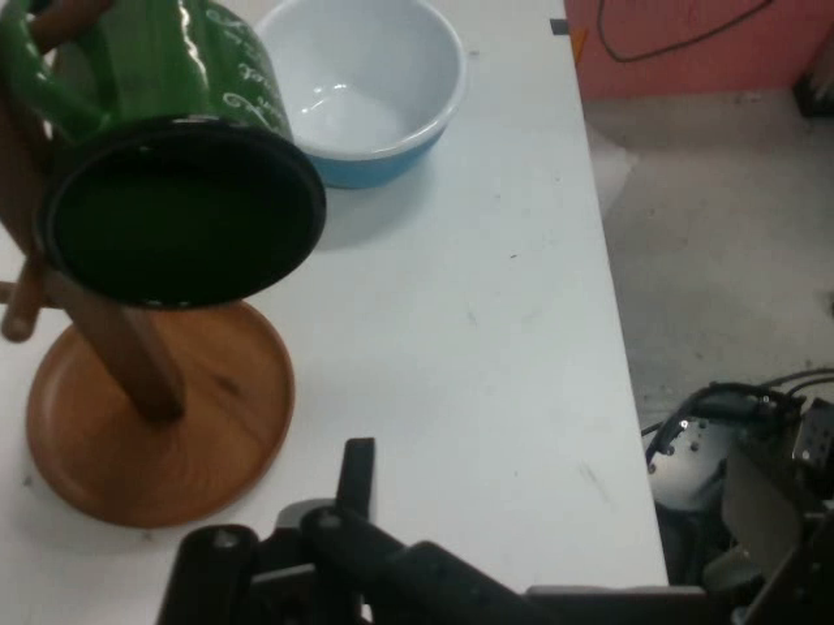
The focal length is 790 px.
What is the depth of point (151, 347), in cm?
38.2
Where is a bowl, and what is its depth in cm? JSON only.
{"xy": [369, 70], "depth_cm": 57.6}
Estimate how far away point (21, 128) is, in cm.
24.3
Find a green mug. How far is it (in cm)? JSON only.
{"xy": [184, 202], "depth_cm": 29.5}
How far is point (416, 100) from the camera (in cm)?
55.6
